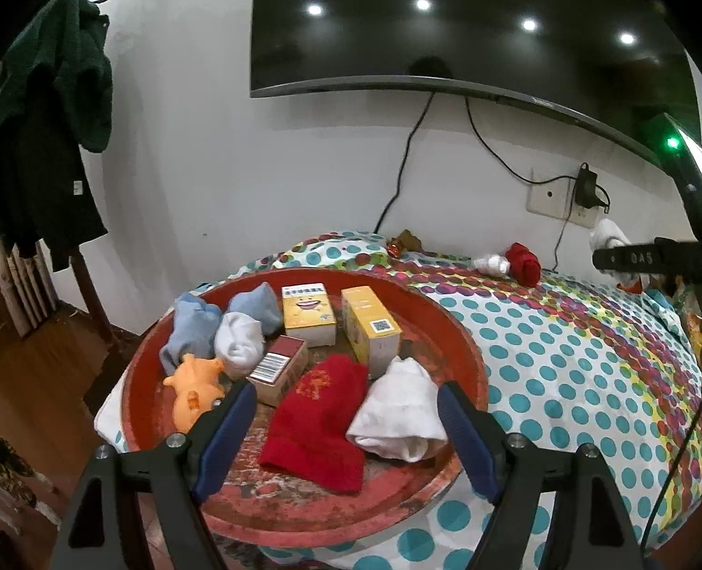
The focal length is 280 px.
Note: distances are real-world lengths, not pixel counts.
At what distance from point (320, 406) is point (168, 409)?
156mm

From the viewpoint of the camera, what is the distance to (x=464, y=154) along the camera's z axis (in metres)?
0.447

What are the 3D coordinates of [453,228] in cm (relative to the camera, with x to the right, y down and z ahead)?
(19.8, -11.2, 51.8)

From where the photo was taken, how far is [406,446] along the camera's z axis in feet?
0.526

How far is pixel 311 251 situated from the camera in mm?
461

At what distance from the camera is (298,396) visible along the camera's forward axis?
18.6cm

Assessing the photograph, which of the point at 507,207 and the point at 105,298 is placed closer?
the point at 507,207

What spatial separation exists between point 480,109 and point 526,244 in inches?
10.91

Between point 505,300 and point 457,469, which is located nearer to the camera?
point 457,469

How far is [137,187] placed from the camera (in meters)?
0.654

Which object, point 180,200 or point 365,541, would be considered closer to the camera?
point 365,541

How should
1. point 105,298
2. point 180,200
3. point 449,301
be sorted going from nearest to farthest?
point 449,301 → point 180,200 → point 105,298

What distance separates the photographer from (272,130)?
1.672ft

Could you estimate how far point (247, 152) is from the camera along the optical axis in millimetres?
544

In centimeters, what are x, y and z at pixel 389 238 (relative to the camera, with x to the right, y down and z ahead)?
(7.7, -9.4, 56.3)

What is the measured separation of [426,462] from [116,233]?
115.0 centimetres

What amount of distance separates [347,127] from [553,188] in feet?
1.344

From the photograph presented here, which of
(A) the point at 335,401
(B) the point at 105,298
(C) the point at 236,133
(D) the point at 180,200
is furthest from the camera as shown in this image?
(B) the point at 105,298

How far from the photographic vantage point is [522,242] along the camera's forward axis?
48.7 centimetres

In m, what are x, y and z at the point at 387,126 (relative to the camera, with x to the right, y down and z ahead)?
(0.068, -0.294, 0.459)

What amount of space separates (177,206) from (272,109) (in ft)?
1.261

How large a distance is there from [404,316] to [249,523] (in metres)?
0.271

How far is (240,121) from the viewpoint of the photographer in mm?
511
